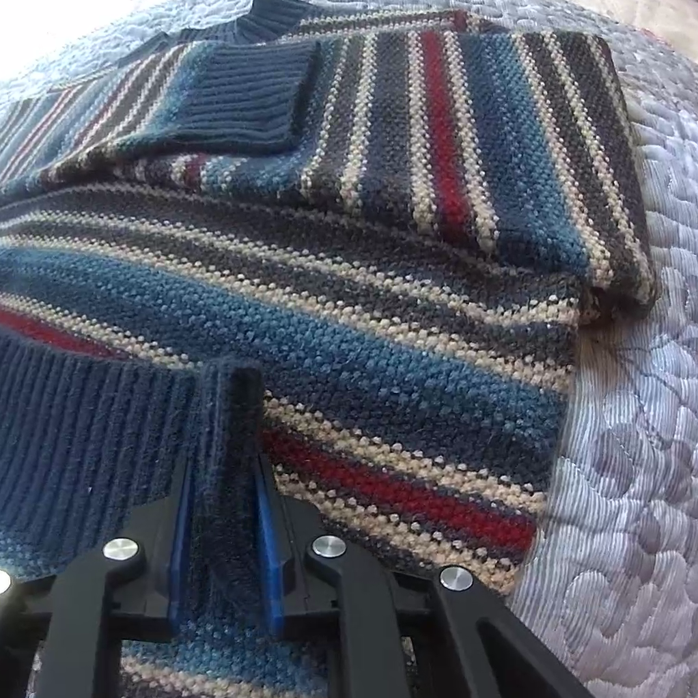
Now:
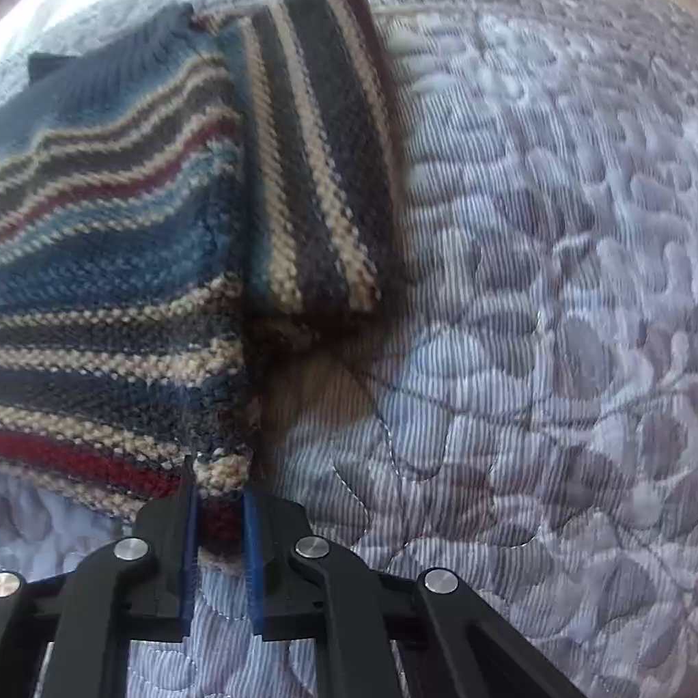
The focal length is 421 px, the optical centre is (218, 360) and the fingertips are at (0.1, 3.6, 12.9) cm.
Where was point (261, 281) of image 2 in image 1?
[583, 253]
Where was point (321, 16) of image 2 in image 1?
[589, 62]
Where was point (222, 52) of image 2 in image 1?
[496, 53]
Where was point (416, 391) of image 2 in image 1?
[662, 379]
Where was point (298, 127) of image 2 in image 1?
[584, 144]
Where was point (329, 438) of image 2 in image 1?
[603, 401]
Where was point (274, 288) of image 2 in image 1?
[592, 262]
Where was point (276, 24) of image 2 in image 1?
[550, 51]
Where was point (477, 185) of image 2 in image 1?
[687, 241]
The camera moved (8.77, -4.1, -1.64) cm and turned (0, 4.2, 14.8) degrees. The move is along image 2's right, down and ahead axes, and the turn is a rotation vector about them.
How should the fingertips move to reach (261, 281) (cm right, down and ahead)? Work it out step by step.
Match in image 1: (583, 253)
Lens distortion: too large to triangulate
Estimated depth ~ 12.1 cm
Right of the camera = (x - centre x) * depth / focal length = (261 - 218) * 12.1 / 421 = 1.2 cm
Down from the camera = (y - centre y) * depth / focal length = (281 - 360) * 12.1 / 421 = -2.3 cm
From the fingertips = (right, down, depth) - fingertips = (1.2, -2.3, 12.1) - (0.1, 3.6, 12.9) = (1.1, -5.9, -0.8) cm
Would closing now pinch that exact spot? no
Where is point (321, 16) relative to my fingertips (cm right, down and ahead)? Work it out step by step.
Match in image 1: (589, 62)
Lens distortion: too large to triangulate
Estimated depth ~ 12.9 cm
Right of the camera ~ 4.3 cm
Down from the camera ~ -14.5 cm
From the fingertips = (right, down, depth) - fingertips = (4.3, -14.5, 12.9) - (0.1, 3.6, 12.9) = (4.2, -18.1, 0.0) cm
Would closing now pinch that exact spot? no
